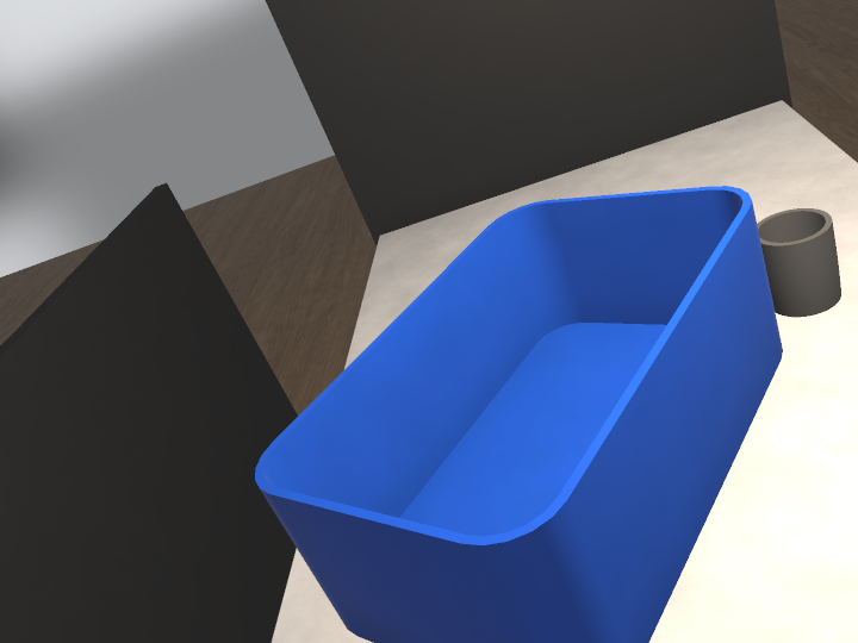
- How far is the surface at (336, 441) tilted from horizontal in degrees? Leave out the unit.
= 90
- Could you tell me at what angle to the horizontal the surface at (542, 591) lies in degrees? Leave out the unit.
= 90
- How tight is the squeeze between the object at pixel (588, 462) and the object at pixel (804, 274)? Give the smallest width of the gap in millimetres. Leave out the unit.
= 24
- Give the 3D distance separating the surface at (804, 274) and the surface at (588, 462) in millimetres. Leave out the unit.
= 344
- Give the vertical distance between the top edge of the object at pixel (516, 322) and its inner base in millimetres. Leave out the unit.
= 131
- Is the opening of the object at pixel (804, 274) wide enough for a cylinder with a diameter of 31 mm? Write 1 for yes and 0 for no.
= 1
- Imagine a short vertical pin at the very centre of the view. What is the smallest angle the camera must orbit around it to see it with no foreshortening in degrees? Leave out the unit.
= 27
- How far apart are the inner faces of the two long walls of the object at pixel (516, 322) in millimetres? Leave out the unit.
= 221
